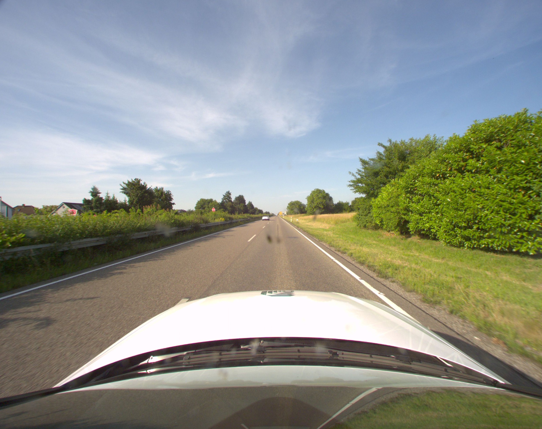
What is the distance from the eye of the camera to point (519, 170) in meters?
5.66

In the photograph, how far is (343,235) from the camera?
49.3 ft

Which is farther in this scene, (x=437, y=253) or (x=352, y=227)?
(x=352, y=227)

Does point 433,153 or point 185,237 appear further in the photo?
point 185,237

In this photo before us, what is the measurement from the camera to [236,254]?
7836mm

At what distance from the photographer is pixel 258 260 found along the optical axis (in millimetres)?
6770

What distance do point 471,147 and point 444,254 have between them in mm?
3715

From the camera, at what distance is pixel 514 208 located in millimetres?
5647

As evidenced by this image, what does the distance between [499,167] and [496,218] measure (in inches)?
60.8

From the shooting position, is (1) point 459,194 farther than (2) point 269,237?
No

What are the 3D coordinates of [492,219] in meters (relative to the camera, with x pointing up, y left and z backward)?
(-0.18, -6.49, -6.06)

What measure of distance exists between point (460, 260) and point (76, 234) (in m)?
12.4

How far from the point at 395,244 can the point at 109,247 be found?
12.6 metres

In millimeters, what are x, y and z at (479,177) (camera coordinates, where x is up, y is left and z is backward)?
(1198, -6934, -6866)

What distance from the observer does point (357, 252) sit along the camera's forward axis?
326 inches

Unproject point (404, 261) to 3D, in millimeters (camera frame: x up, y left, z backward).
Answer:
(-1491, -4047, -6308)

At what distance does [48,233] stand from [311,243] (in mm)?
9820

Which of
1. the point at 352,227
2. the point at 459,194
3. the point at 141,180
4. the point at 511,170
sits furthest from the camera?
the point at 141,180

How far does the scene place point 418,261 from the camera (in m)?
6.23

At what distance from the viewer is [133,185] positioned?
37288 millimetres

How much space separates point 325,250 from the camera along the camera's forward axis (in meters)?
8.60

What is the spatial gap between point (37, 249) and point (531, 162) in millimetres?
13268

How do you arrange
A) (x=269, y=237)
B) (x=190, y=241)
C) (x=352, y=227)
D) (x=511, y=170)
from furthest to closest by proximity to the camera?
(x=352, y=227) → (x=269, y=237) → (x=190, y=241) → (x=511, y=170)
